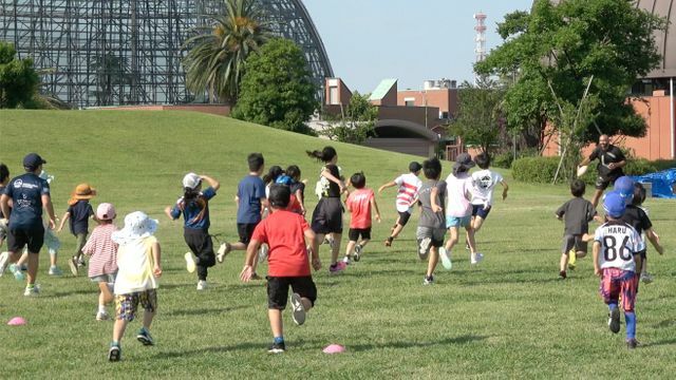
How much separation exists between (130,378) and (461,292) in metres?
5.86

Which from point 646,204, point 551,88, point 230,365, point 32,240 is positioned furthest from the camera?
point 551,88

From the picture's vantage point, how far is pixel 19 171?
48.4 metres

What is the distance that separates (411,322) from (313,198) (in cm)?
2962

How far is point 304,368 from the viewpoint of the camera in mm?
9477

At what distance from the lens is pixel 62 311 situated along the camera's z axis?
13367mm

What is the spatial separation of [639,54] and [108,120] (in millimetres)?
28300

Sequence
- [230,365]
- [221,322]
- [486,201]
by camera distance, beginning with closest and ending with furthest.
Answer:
1. [230,365]
2. [221,322]
3. [486,201]

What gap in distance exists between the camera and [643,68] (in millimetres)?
57719

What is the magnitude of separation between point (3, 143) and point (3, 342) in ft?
150

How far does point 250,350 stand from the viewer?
10.4m

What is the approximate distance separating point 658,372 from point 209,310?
5.76 metres

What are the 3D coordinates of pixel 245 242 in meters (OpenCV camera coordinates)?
(-1.26, 0.71, 15.94)

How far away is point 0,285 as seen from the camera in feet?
53.1

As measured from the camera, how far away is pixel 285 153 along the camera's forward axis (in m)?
58.5

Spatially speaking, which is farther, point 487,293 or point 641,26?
point 641,26

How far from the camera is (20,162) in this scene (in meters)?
50.7

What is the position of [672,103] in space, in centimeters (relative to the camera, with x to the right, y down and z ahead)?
(2181, -562, 7644)

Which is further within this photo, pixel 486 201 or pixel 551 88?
pixel 551 88

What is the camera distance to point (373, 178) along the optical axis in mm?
51375

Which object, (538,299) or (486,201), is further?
(486,201)

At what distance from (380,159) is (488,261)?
4035 centimetres

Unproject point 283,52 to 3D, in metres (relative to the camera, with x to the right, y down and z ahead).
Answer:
(-3.69, -9.35, 79.50)
